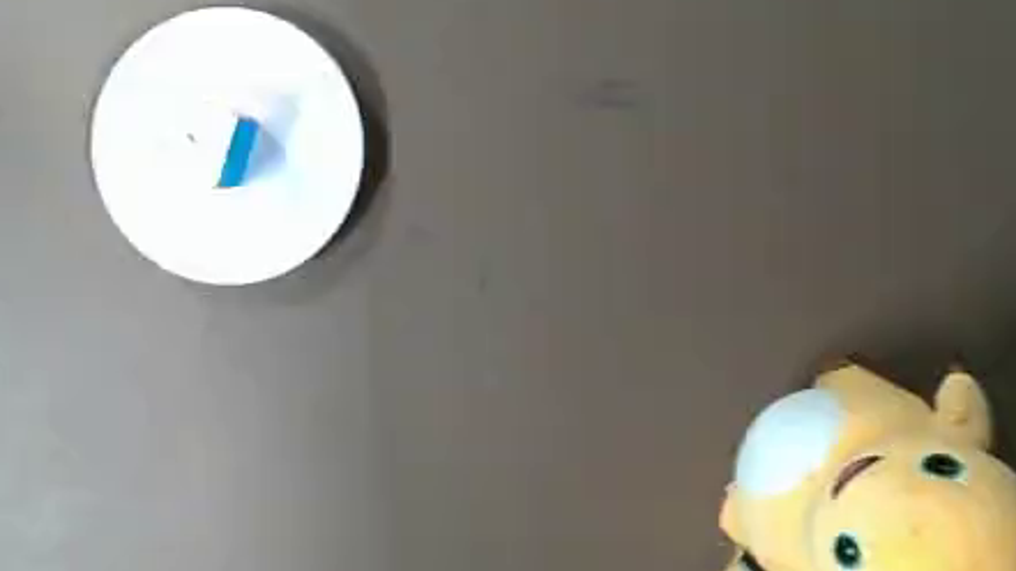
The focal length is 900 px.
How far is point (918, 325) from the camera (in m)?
0.611
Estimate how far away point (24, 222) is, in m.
0.626
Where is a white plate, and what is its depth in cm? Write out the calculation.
Location: (210, 67)
Edge pixels: (130, 48), (324, 242)
Size in the image = √((324 − 130)² + (242 − 48)²) = 274 px
Physical size ≈ 18.5 cm
Distance = focal length × physical size ÷ size in the image = 900 × 18.5 ÷ 274 = 60.8 cm
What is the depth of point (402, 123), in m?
0.611
